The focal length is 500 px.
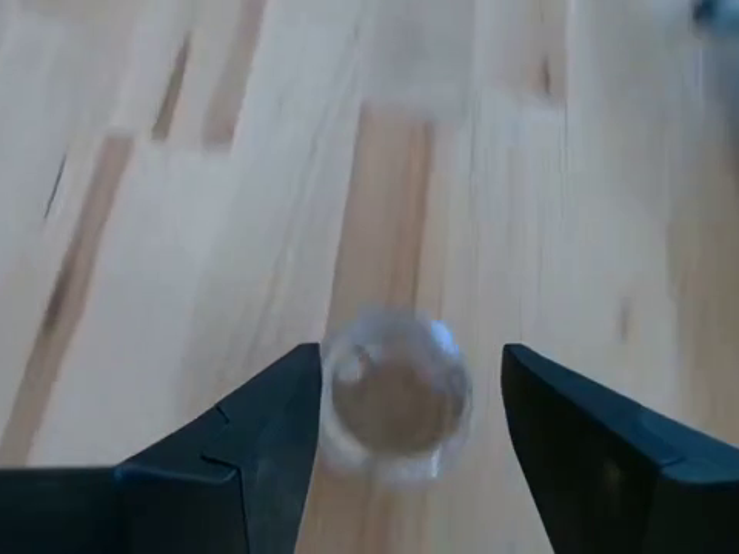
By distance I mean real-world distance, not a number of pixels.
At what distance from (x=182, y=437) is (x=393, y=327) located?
11.1 centimetres

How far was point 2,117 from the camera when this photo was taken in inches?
6.63

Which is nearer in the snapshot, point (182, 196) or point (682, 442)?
point (682, 442)

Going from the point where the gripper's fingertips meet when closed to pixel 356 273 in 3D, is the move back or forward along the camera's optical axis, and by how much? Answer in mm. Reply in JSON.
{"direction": "forward", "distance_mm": 65}

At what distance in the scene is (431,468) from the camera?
0.16 meters

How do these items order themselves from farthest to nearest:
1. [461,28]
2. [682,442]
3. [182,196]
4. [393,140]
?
1. [461,28]
2. [393,140]
3. [182,196]
4. [682,442]

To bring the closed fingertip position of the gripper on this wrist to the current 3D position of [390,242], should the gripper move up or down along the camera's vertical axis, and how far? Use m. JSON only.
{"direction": "up", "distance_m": 0.031}

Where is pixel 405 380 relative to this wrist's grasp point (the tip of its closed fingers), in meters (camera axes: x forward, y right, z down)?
(0.059, 0.002, 0.016)

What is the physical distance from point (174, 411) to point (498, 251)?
0.407 feet

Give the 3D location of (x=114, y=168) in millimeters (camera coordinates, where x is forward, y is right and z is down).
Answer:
(170, -88, -37)

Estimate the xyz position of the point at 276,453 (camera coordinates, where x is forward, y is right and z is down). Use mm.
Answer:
(72, -13, 26)

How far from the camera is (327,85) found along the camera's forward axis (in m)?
0.20

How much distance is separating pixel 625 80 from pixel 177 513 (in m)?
0.25

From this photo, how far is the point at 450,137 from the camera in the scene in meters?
0.20

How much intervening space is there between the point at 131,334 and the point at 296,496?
9.6 centimetres

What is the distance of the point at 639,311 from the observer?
189 mm

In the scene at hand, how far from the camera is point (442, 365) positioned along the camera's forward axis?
17.0 cm

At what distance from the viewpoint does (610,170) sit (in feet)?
0.68

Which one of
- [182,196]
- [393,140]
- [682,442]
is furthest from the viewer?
[393,140]

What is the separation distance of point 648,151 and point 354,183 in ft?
0.43

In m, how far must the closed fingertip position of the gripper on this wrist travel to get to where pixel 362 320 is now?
0.06

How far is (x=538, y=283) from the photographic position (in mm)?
185

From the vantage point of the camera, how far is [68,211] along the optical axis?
163 millimetres

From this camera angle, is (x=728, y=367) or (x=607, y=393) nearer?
(x=607, y=393)

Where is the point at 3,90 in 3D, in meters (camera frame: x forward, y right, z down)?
(0.171, -0.128, -0.065)

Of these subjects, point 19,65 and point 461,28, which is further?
point 461,28
